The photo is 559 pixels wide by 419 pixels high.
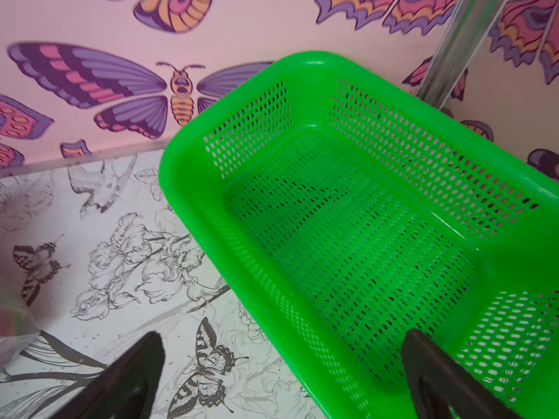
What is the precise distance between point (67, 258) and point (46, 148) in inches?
8.02

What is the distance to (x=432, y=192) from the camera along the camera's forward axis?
30.1cm

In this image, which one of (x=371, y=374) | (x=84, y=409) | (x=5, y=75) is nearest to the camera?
(x=84, y=409)

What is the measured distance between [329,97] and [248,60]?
0.121 metres

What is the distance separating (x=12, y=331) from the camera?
254 millimetres

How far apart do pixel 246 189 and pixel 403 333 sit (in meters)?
0.245

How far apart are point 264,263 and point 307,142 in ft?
0.596

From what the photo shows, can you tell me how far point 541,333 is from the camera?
20.1cm

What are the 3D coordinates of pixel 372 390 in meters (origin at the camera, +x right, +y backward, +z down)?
(0.089, -0.241, 0.162)

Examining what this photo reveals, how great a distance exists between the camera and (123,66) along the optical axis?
0.326 m

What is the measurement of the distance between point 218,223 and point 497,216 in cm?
30.1

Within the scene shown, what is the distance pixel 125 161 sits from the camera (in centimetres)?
39.9

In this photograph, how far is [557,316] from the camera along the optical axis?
204 millimetres

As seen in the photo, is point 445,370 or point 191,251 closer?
point 445,370

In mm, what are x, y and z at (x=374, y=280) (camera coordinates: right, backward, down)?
(109, -288, 75)

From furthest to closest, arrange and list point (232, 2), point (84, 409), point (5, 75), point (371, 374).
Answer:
point (5, 75) → point (232, 2) → point (371, 374) → point (84, 409)

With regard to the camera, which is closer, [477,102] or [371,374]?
[371,374]

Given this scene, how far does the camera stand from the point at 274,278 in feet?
0.957

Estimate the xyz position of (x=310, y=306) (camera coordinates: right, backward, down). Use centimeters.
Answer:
(3.5, -28.2, 10.1)

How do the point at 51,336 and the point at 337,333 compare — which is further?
the point at 51,336

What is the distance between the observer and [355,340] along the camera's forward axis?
10.43 inches

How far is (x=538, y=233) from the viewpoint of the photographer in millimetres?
241

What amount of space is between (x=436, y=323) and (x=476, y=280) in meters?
0.071
